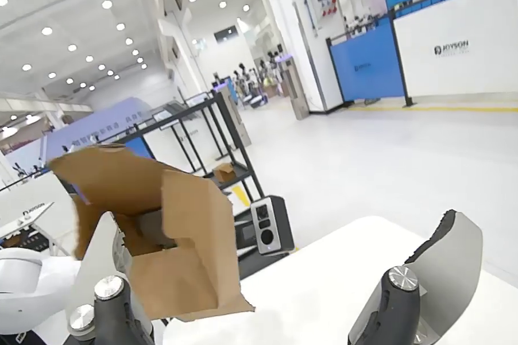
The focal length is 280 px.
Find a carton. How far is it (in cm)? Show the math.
Position in the image: (184, 255)
Edges: (134, 154), (168, 318)
Apparent size = sqrt((168 - 134)^2 + (318 - 154)^2) = 167 px
Real size ≈ 9.7 cm
Depth = focal length * real size / apparent size = 280 * 9.7 / 167 = 16.3 cm
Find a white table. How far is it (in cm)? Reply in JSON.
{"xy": [517, 313], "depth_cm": 35.9}
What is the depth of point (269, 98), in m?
5.873
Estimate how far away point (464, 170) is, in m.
1.826
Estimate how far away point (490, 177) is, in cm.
165.4
